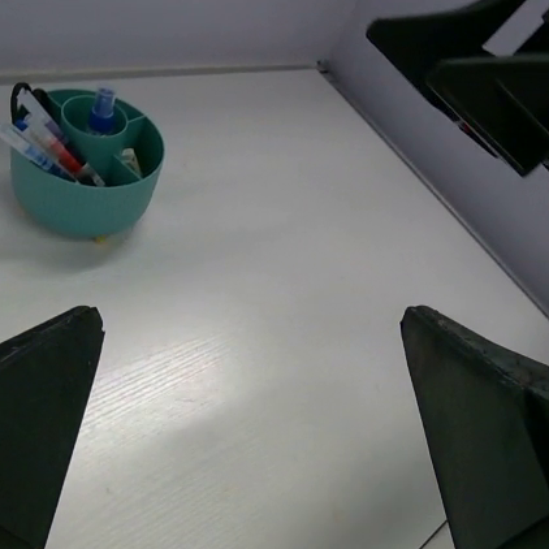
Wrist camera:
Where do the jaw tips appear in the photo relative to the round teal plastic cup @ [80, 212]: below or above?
below
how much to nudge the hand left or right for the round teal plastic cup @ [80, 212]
175 millimetres to the left
